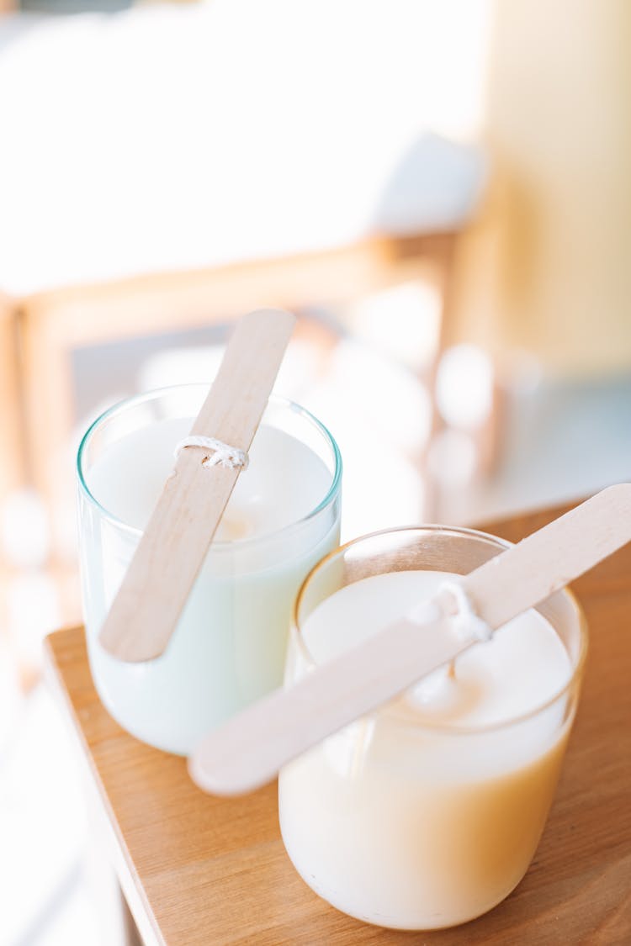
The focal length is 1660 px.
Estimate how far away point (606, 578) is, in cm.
68.1
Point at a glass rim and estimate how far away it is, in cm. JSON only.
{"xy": [432, 725], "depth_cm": 45.5}
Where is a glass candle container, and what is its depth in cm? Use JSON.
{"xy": [430, 744], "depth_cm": 46.2}
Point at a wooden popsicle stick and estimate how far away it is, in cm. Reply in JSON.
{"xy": [196, 494], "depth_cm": 50.9}
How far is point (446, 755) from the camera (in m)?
0.464
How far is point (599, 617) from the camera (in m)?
0.660
